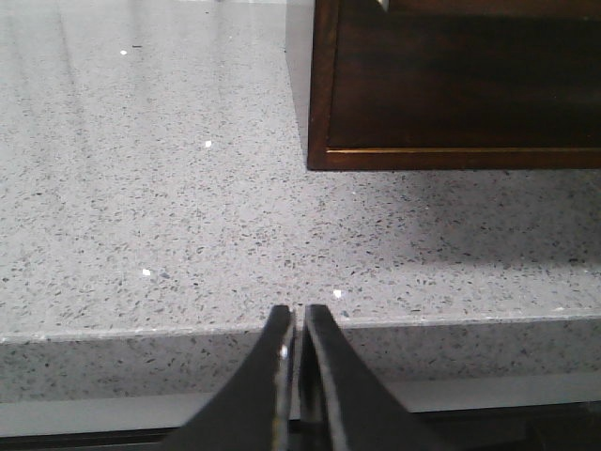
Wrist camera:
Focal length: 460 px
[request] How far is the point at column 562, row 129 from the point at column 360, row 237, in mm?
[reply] 148 mm
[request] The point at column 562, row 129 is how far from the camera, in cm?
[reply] 27.9 cm
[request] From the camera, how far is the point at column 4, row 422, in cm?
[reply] 19.4 cm
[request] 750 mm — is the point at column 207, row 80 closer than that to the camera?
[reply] yes
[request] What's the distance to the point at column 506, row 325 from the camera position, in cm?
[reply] 19.1 cm
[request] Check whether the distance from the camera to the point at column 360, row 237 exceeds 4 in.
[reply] yes
